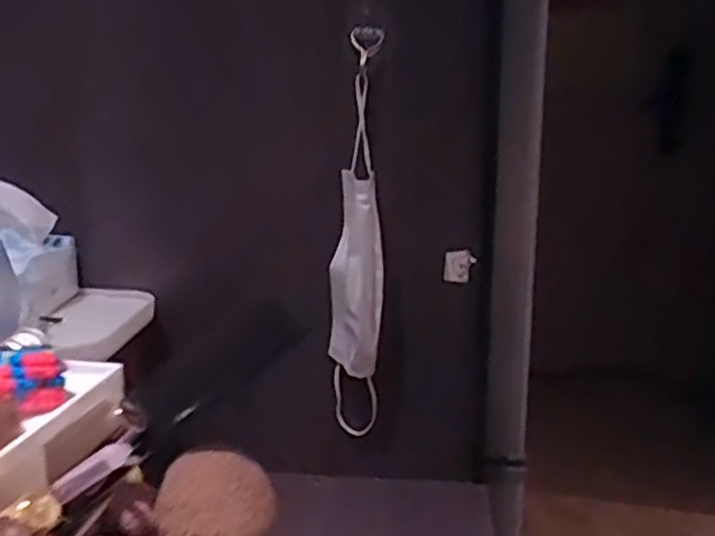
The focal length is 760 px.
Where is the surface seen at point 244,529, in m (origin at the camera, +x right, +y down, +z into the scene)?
(-0.046, 0.106, 0.306)

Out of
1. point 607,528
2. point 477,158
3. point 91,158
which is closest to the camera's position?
point 91,158

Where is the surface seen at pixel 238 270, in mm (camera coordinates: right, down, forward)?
(-102, 2, 647)

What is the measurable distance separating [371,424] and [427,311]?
0.113 m

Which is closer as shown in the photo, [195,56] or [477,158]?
[195,56]

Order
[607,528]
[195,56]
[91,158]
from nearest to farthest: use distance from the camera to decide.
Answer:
[195,56] → [91,158] → [607,528]

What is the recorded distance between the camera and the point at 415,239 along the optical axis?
0.659 meters

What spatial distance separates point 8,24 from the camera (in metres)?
0.622

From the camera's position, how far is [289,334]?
26.07 inches

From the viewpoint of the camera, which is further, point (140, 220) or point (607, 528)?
point (607, 528)

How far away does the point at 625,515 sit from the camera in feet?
5.988

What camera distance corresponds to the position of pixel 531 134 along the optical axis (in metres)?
0.700

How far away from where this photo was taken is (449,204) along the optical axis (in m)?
0.682

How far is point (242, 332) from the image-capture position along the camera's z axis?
2.184ft

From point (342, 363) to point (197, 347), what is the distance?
5.10 inches

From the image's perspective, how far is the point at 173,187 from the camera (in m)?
0.624

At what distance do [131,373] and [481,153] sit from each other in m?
0.374

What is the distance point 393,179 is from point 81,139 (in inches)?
10.39

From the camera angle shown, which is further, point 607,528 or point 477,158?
point 607,528

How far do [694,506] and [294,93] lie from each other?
5.678 feet

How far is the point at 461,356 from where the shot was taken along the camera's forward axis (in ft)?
2.364

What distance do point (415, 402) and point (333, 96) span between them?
285mm

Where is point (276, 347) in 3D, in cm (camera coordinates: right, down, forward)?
(-7.1, 6.9, 66.5)
